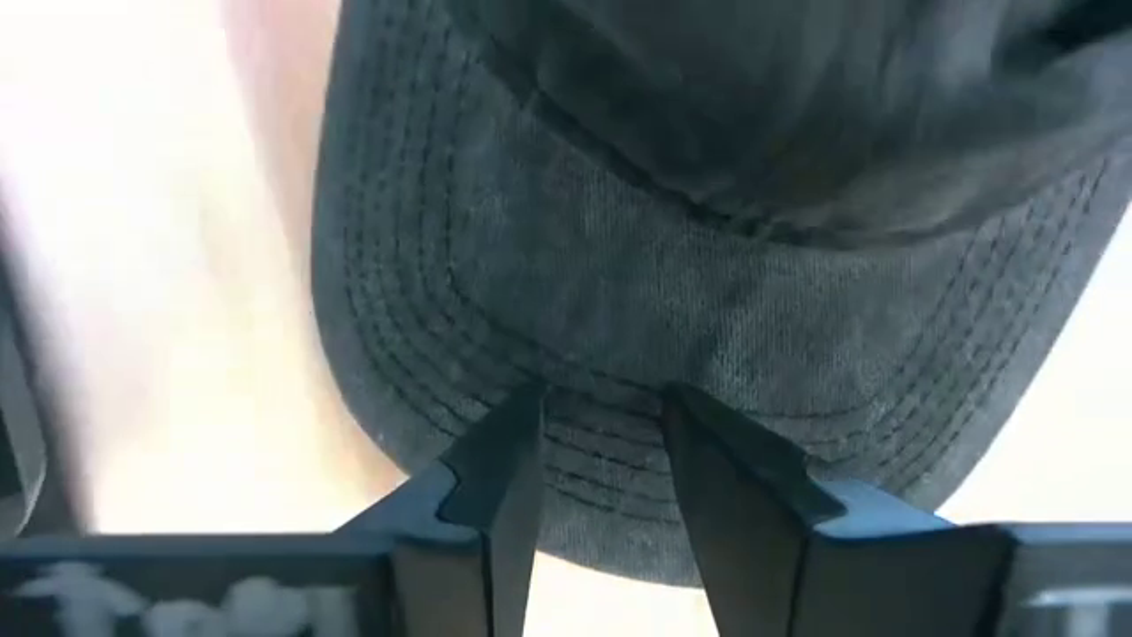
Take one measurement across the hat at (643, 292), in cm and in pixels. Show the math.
True span ≈ 14.6 cm
Edge pixels: (313, 292), (1079, 292)
Span in pixels = 1079 - 313 = 766 px
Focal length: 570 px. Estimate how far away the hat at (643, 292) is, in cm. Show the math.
Distance from the camera = focal length · true span / span in pixels = 570 · 14.6 / 766 = 10.9 cm
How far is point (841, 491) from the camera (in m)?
0.066
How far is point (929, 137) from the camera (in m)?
0.098
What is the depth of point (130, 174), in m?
0.120
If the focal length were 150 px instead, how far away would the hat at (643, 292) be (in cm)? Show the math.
Distance from the camera = focal length · true span / span in pixels = 150 · 14.6 / 766 = 2.9 cm
